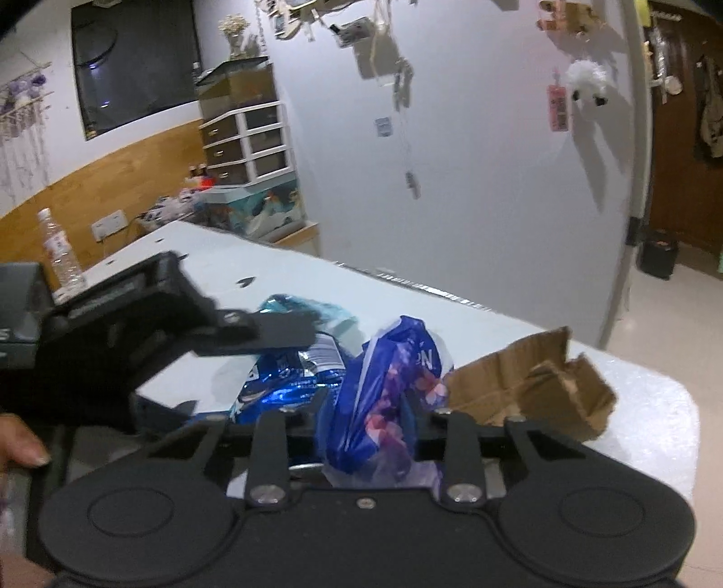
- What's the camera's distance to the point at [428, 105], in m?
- 0.731 metres
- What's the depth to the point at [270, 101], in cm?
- 103.6 centimetres
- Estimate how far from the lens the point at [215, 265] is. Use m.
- 0.515 metres
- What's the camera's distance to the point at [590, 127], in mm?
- 504 millimetres
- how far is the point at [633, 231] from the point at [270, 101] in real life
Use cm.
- 123.3 centimetres
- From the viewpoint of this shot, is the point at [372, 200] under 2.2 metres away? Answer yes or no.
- yes
